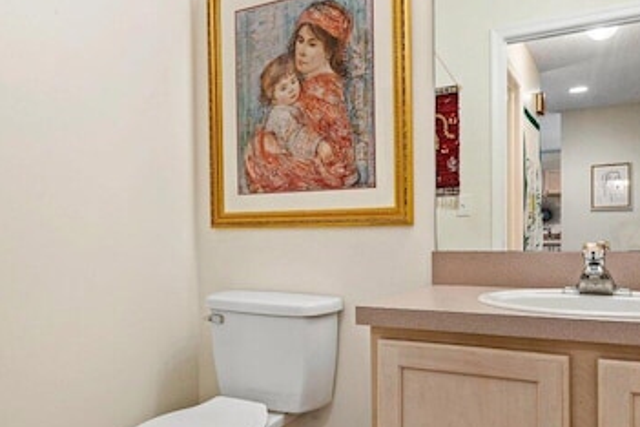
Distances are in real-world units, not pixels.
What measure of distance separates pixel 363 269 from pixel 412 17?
808 millimetres

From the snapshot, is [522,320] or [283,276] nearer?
[522,320]

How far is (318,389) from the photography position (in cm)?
182

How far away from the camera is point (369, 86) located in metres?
1.87

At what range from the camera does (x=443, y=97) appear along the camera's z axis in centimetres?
176

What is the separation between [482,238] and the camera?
170cm

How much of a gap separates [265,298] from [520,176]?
89 centimetres

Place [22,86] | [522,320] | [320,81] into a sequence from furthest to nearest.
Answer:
[320,81], [22,86], [522,320]

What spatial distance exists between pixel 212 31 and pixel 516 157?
121 cm

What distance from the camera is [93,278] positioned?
181cm

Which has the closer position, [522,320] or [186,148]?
[522,320]

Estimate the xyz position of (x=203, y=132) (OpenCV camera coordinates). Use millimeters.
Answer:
(-451, -309, 2219)

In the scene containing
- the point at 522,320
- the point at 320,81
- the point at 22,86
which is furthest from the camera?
the point at 320,81

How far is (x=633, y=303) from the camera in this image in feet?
4.39

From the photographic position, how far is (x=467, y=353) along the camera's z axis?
1.16 metres

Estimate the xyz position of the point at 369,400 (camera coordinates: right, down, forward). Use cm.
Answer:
(16, 61, 183)

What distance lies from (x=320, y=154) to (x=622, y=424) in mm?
1232

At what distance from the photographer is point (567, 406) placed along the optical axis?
3.50ft

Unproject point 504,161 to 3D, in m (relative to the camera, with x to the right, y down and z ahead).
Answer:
(0.55, -0.15, 1.71)

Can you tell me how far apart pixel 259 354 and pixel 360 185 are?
2.10 feet

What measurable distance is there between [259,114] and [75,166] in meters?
0.66

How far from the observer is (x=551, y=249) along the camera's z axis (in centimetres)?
162

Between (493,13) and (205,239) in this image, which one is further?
(205,239)
